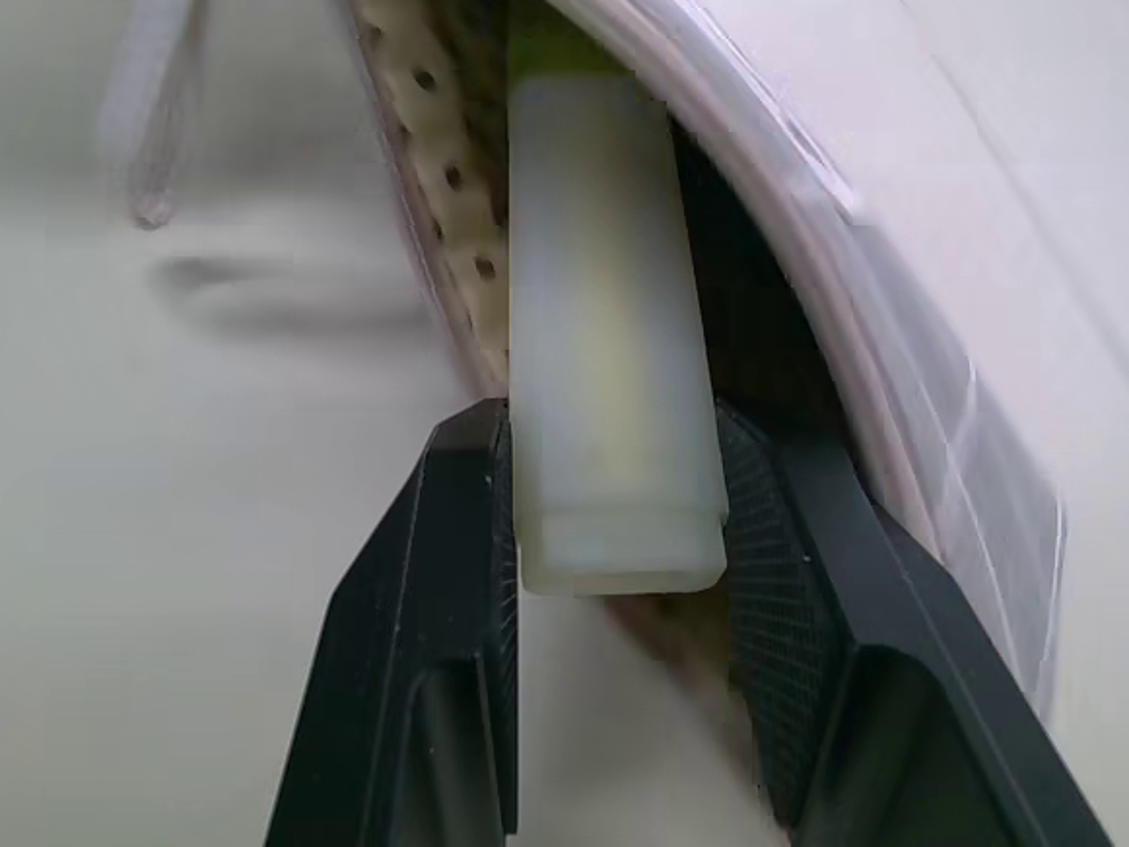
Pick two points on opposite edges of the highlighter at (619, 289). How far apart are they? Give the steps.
True size ≈ 2.3 cm
Endpoints: (509, 294), (695, 287)
Apparent size = sqrt((695 - 509)^2 + (294 - 287)^2) = 186 px
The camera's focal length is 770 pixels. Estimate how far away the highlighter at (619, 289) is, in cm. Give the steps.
Depth = focal length * true size / apparent size = 770 * 2.3 / 186 = 9.5 cm
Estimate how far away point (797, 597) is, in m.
0.064
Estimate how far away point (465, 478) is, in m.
0.073
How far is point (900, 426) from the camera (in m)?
0.077
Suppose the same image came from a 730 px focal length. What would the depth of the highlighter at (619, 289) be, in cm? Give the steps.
Depth = focal length * true size / apparent size = 730 * 2.3 / 186 = 9.0 cm
